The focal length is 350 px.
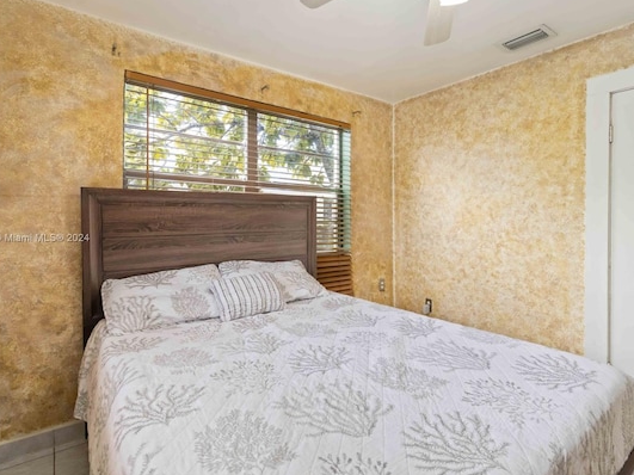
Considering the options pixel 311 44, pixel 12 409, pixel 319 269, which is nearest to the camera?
pixel 12 409

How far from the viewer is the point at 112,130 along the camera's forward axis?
2158mm

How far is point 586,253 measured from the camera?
2.34 metres

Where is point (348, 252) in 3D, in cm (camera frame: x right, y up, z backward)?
(29, -14, -328)

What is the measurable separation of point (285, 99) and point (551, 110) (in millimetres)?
1961

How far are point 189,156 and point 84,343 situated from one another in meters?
1.31

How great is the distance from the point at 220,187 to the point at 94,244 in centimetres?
89

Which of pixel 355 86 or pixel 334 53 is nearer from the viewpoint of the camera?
pixel 334 53

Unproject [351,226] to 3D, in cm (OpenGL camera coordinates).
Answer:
(33, 11, -330)

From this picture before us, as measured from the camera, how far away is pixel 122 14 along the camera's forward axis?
2.08m

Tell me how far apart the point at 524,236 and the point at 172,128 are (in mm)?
2655

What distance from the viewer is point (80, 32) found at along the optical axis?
2055mm

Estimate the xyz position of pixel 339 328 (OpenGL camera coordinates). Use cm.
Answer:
(12, -47, -180)

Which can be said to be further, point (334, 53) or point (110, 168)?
point (334, 53)

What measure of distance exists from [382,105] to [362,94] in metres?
0.29

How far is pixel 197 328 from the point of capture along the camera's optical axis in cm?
182

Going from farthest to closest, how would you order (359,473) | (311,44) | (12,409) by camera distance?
(311,44) → (12,409) → (359,473)

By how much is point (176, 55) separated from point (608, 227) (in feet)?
9.93

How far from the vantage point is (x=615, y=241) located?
7.35ft

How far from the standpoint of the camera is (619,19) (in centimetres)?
213

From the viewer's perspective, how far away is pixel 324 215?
3.18 m

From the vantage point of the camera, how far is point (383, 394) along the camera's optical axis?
111 cm

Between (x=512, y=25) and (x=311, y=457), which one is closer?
(x=311, y=457)
